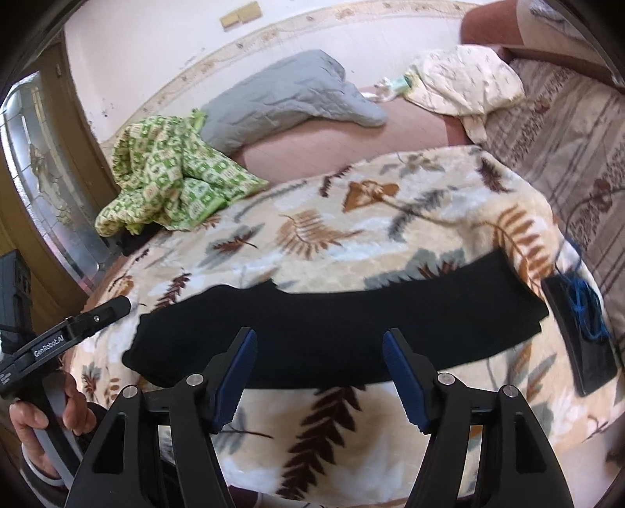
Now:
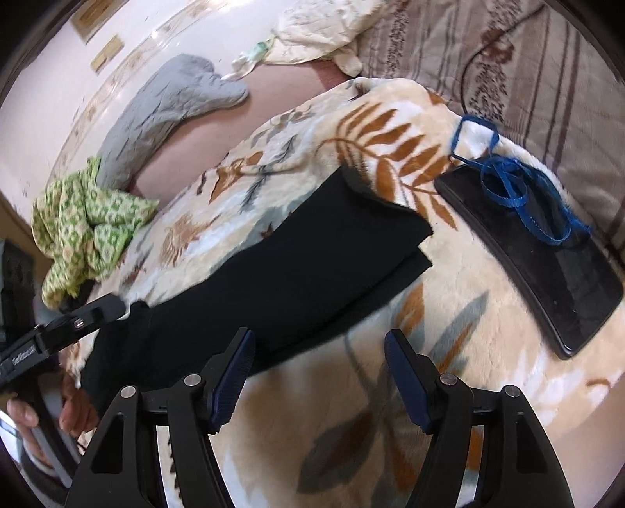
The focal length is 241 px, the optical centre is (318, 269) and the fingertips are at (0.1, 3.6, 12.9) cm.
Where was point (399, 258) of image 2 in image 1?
[528, 325]
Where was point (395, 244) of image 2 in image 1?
[527, 316]
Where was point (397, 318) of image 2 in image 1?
[517, 358]
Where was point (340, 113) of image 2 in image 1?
[500, 205]
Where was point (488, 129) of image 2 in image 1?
[576, 253]
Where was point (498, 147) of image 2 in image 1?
[579, 270]
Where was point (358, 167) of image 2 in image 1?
[507, 255]
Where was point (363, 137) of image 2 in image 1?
[515, 236]
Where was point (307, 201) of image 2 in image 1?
[470, 264]
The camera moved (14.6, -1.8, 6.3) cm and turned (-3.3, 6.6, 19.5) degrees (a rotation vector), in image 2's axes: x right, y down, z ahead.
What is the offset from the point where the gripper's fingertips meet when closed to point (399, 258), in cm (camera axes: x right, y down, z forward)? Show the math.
Match in image 1: (528, 325)
Lens distortion: too large to triangulate
Depth ≈ 11.9 cm
Right of the camera ≈ 4.2 cm
Down from the camera ≈ -0.6 cm
From the fingertips = (right, down, depth) − fingertips = (4.2, -0.6, 11.9) − (0.1, 3.6, 12.9) = (4.1, -4.2, -1.0) cm
If I closed now, would that point be between the fingertips? no
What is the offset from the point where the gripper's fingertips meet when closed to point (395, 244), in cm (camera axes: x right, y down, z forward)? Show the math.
Match in image 1: (527, 316)
Lens distortion: too large to triangulate
Depth ≈ 12.0 cm
Right of the camera = (x − centre x) × depth ÷ focal length = (395 − 318) × 12.0 ÷ 241 = 3.8 cm
Down from the camera = (y − centre y) × depth ÷ focal length = (244 − 269) × 12.0 ÷ 241 = -1.2 cm
From the fingertips = (right, down, depth) − fingertips = (3.8, -1.2, 12.0) − (0.1, 3.6, 12.9) = (3.7, -4.8, -0.9) cm
If I closed now, would that point be between the fingertips? no
